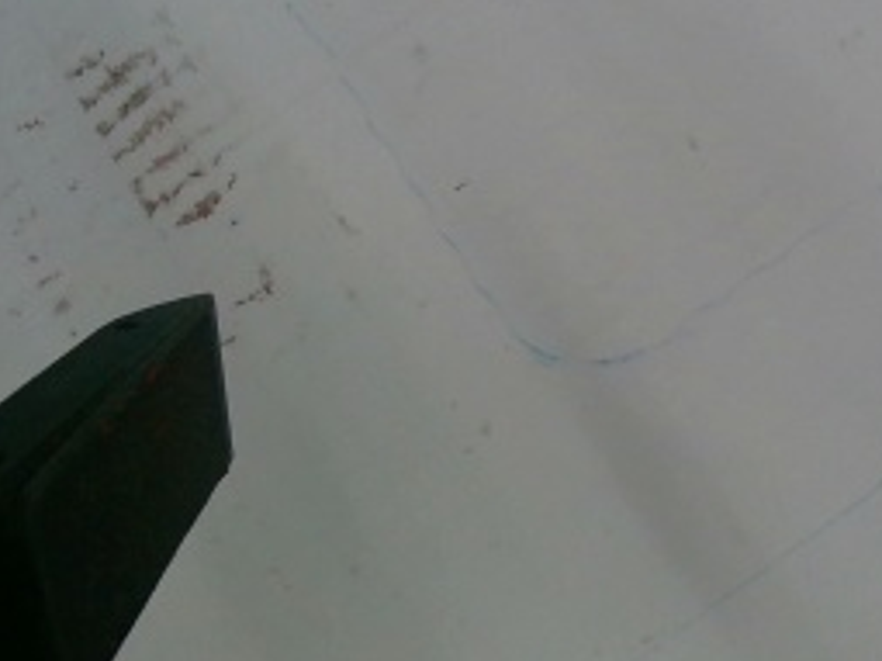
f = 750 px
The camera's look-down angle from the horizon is 82 deg.
